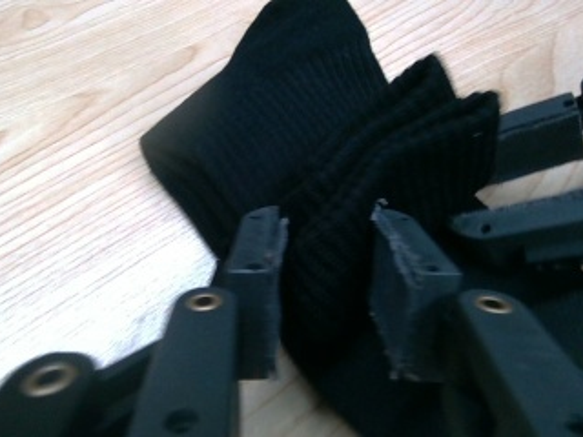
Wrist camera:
From where the picture was taken, point column 155, row 239 is about 12.4 centimetres away.
The camera's distance to point column 368, row 148 comes out to 9.8 centimetres.
Point column 368, row 148 and point column 157, row 284 sit about 7.2 centimetres from each other.
